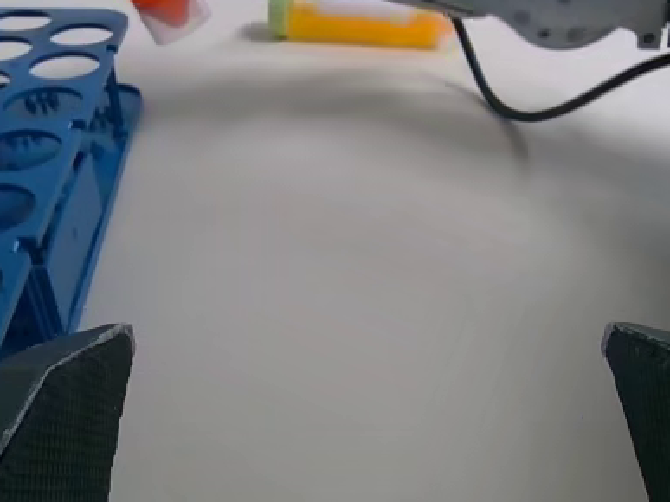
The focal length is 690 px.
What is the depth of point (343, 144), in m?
0.321
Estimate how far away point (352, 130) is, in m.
0.332
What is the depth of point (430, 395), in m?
0.203
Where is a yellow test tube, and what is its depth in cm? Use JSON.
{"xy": [350, 16], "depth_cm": 42.2}
